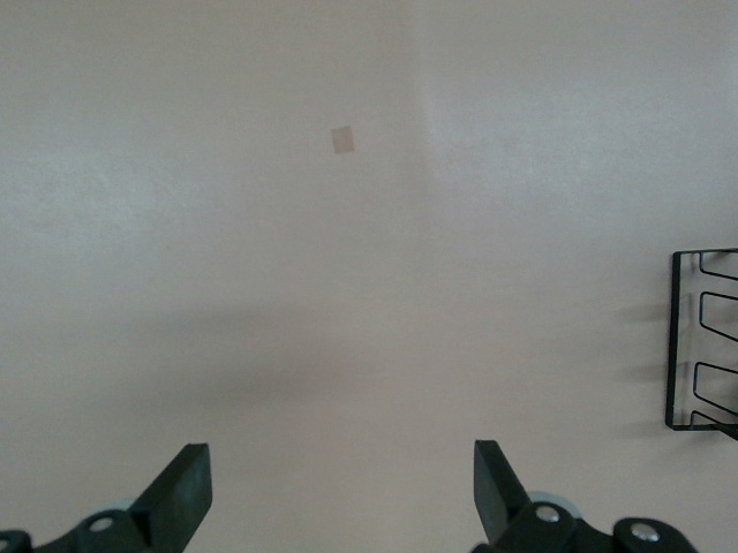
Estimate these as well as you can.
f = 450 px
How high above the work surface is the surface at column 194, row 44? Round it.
Its height is 0 cm.
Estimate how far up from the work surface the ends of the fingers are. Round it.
The drop is 40 cm.
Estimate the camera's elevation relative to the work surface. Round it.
It's 55 cm up.
